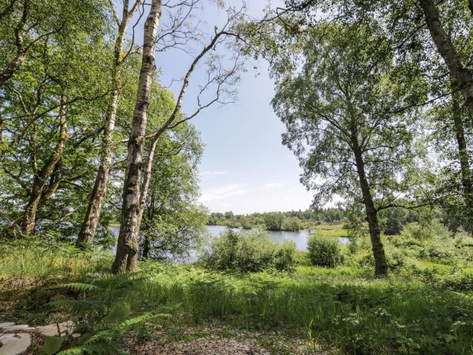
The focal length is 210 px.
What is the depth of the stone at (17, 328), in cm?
231.1
